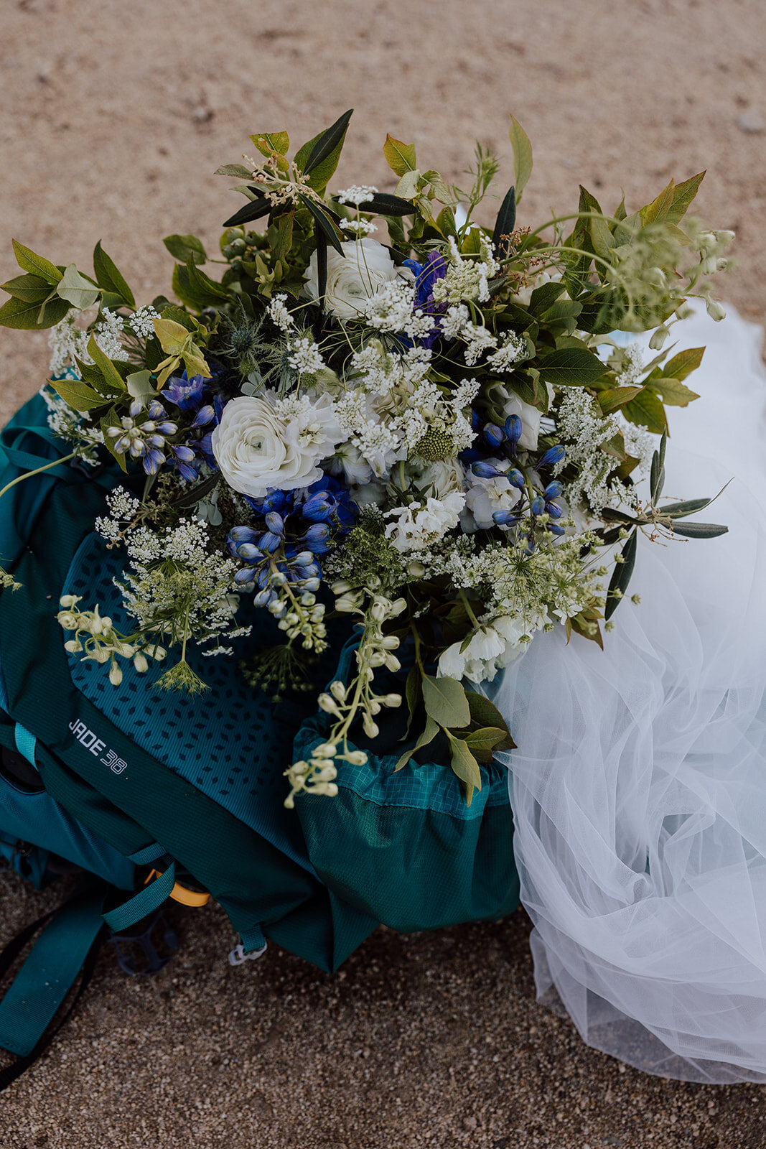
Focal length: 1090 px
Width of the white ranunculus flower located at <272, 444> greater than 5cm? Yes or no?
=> yes
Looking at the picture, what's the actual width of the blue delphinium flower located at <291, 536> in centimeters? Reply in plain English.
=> Something like 6.4cm.
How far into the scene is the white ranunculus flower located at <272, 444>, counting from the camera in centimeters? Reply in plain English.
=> 59.2cm from the camera.
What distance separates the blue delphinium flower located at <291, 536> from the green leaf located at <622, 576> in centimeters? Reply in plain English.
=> That's roughly 20.8cm.
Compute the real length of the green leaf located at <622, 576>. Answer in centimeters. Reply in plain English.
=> Around 5.9cm, longest side.
